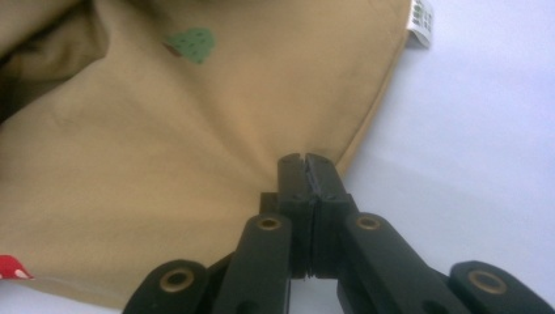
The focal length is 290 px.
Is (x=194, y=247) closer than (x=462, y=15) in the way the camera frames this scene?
Yes

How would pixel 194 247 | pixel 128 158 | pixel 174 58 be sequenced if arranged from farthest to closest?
1. pixel 174 58
2. pixel 128 158
3. pixel 194 247

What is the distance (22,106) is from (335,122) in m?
0.15

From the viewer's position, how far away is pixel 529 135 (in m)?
0.13

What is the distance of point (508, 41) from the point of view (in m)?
0.15

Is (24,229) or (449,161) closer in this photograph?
(24,229)

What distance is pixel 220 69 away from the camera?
14.2 centimetres

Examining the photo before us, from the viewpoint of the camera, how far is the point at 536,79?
0.14m

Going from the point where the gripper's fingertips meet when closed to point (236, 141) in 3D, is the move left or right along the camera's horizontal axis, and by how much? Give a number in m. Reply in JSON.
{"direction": "left", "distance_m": 0.026}

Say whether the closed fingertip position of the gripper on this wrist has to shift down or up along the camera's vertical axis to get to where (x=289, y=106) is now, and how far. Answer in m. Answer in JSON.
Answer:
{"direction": "up", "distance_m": 0.029}

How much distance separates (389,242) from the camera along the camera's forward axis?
0.06 metres

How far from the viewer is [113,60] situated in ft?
0.43

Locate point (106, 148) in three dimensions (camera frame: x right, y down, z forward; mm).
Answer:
(-74, -4, 124)

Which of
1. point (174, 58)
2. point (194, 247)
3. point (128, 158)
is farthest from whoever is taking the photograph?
point (174, 58)

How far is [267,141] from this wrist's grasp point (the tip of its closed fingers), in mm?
19

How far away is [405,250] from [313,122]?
7.2cm

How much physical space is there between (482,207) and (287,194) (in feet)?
0.32

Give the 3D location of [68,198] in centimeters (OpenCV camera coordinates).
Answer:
(-8.2, 1.6, 11.2)

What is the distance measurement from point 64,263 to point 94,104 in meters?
0.07

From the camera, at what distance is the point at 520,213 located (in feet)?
0.40

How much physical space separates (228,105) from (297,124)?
3.3cm

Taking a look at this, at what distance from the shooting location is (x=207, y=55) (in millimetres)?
147

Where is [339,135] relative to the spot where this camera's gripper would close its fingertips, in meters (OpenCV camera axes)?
(0.018, -0.016, 0.009)

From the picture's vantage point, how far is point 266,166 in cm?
11.4

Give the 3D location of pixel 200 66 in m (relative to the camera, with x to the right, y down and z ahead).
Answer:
(-0.039, -0.046, 0.144)

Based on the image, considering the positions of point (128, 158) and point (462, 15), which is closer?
point (128, 158)

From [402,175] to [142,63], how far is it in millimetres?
133
